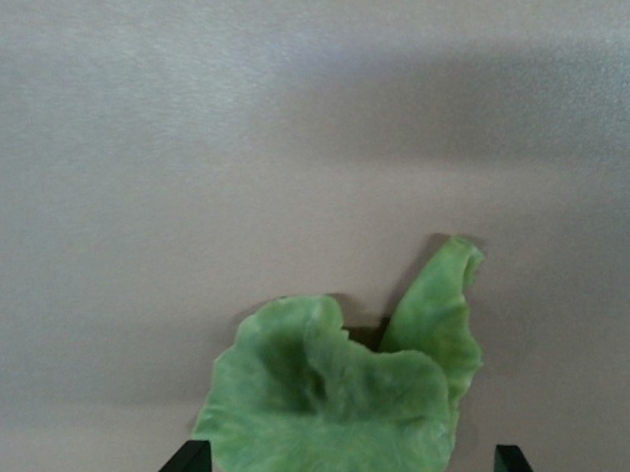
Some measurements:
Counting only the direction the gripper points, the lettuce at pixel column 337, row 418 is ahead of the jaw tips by 13 mm.
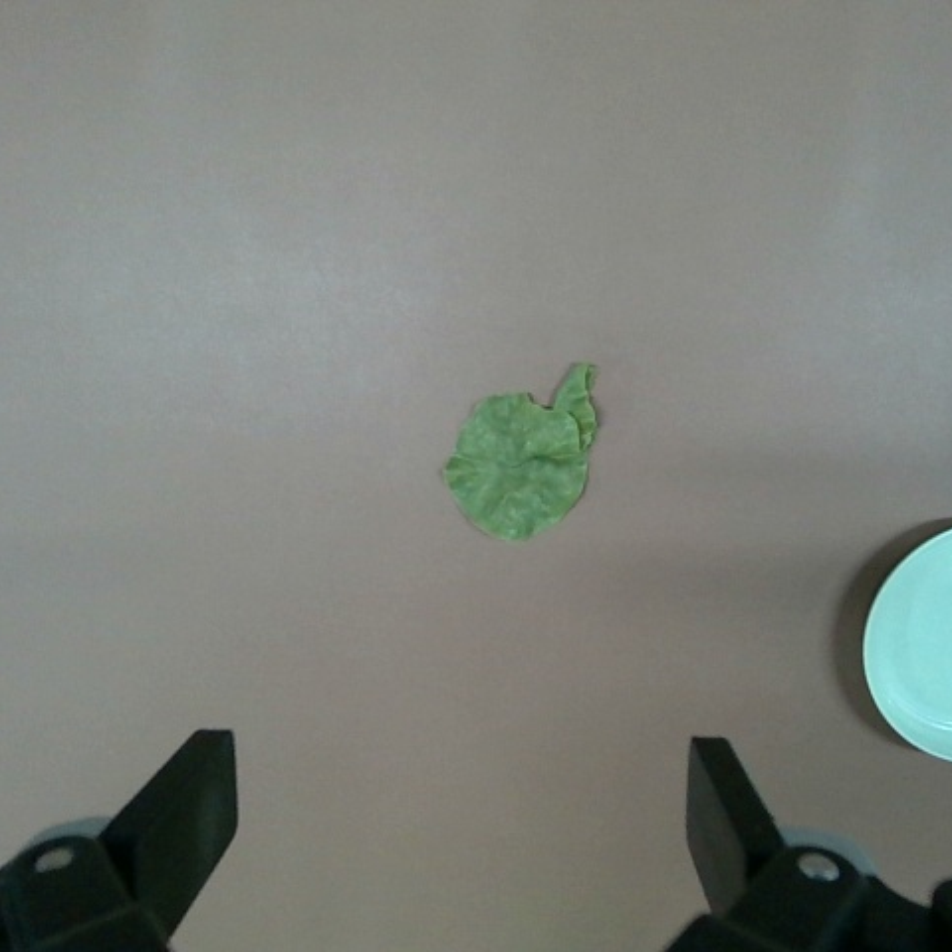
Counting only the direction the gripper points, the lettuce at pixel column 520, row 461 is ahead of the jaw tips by 443 mm.
